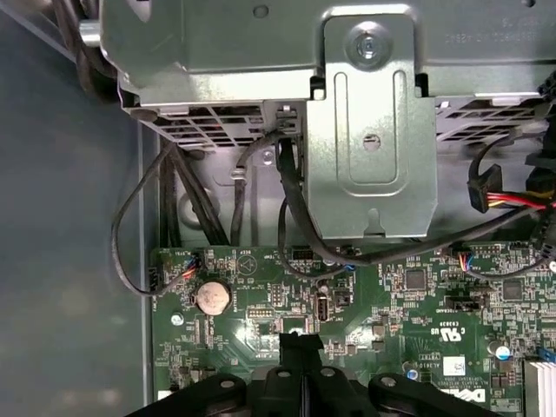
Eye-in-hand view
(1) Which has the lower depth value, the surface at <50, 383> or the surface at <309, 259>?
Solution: the surface at <50, 383>
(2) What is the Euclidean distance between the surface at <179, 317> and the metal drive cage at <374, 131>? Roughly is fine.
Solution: 6 inches
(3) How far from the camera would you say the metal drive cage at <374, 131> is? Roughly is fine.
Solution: 5 inches
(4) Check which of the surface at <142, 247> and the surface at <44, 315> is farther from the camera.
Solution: the surface at <142, 247>
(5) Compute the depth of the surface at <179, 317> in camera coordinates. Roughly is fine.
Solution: 8 inches
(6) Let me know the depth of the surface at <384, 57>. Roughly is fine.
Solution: 5 inches
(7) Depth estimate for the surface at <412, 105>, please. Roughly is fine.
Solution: 5 inches
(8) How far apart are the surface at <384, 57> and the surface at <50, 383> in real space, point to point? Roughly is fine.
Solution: 7 inches
